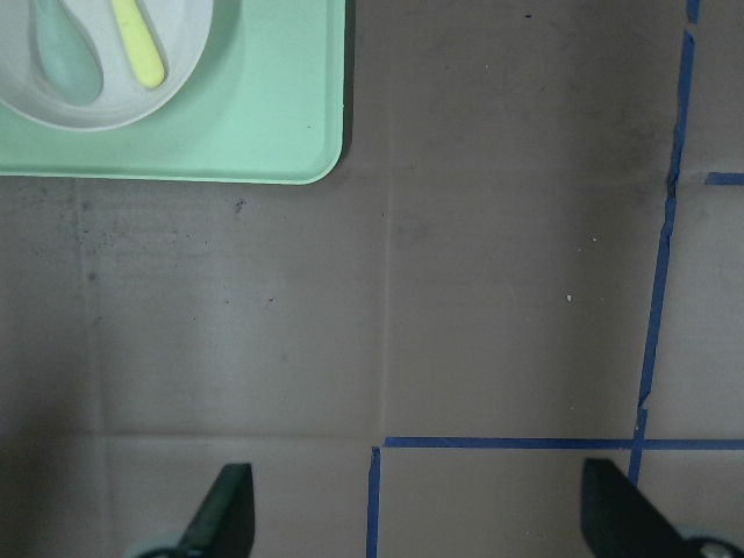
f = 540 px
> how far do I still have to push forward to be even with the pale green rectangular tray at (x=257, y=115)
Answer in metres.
~0.277 metres
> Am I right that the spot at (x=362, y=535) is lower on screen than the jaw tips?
yes
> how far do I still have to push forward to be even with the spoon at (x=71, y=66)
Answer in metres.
~0.267 metres
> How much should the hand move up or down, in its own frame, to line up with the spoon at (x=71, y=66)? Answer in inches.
up 7.6 inches
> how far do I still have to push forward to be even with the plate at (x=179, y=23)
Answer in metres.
~0.268 metres
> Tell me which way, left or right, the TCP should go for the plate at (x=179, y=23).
left
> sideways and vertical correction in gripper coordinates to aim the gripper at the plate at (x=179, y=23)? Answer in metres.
left 0.161 metres; up 0.225 metres
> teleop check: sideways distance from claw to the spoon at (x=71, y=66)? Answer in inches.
left 9.6 inches
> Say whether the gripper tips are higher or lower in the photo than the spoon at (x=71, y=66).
lower
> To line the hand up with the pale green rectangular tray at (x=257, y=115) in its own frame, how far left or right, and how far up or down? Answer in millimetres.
left 106 millimetres; up 159 millimetres
